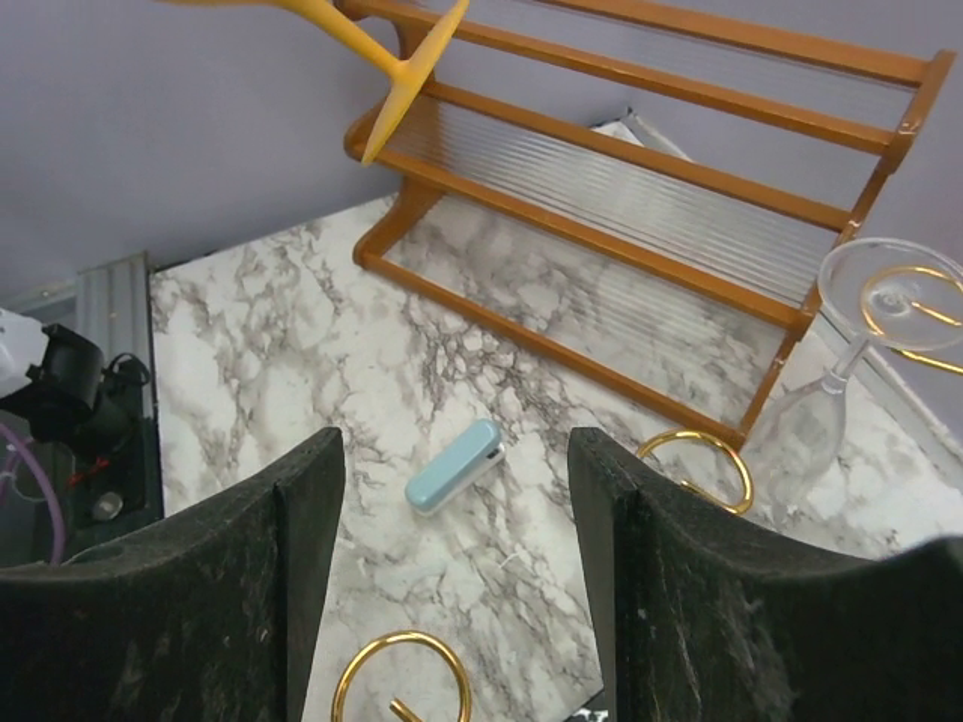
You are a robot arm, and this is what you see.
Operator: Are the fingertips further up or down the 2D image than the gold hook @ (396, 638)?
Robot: up
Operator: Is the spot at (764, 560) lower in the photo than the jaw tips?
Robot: yes
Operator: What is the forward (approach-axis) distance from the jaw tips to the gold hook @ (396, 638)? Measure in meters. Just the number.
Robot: 0.059
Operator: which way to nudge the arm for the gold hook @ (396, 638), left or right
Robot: left
